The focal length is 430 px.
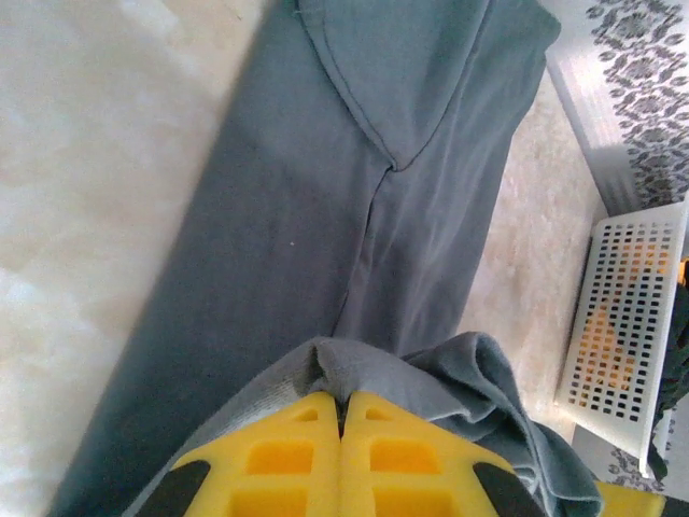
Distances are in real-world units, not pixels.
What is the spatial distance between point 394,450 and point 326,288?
17.0 cm

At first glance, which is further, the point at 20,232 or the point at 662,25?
the point at 662,25

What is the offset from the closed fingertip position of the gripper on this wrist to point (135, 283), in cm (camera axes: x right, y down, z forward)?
(-8.1, -2.6, 7.3)

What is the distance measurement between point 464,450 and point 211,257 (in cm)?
14.7

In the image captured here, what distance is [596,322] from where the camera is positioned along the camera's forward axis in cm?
54.1

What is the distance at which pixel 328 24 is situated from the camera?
0.22 metres

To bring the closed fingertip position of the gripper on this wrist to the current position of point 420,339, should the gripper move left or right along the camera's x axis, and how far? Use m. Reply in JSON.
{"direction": "right", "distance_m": 0.057}

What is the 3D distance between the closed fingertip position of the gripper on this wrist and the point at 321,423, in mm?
19

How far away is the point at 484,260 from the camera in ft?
1.23

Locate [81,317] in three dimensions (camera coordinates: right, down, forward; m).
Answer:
(-0.094, 0.020, 0.155)

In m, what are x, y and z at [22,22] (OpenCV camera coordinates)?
(-0.102, -0.077, 0.135)

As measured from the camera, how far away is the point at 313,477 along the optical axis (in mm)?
60

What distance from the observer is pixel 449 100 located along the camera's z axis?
0.28m

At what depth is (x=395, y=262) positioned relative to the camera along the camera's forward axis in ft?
0.89

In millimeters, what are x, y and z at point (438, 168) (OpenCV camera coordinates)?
(68, -63, 286)

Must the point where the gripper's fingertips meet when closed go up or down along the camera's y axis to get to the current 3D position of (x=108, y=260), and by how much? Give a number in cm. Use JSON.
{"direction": "up", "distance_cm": 3.5}

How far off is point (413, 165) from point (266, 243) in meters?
0.12

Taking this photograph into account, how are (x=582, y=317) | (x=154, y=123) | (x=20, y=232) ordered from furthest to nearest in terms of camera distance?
1. (x=582, y=317)
2. (x=154, y=123)
3. (x=20, y=232)

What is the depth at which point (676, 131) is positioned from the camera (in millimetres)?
508

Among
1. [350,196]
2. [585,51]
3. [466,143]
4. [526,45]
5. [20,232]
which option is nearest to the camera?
[20,232]

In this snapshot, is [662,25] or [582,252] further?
[582,252]

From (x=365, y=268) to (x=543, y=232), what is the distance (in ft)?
1.00

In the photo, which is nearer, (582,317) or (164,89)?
(164,89)

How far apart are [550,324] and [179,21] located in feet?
1.66

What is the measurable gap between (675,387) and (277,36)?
59.0cm

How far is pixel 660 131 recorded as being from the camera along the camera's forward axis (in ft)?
1.70

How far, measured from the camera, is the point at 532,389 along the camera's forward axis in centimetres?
48.9
